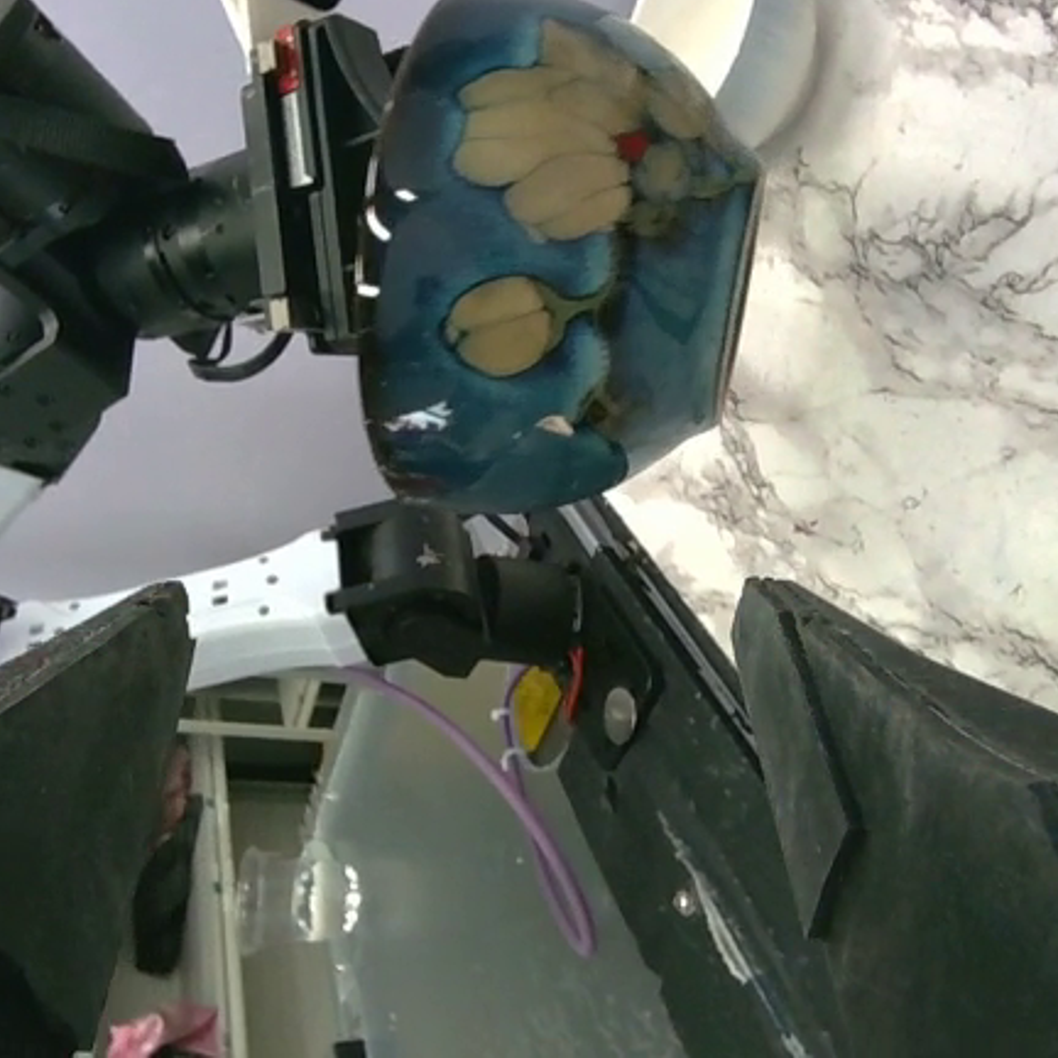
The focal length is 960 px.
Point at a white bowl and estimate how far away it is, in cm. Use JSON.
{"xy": [748, 18], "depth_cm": 40.6}
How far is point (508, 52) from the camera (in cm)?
17.8
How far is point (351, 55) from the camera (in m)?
0.287
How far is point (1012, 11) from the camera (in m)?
0.361
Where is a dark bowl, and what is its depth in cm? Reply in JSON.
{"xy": [562, 211], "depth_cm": 17.4}
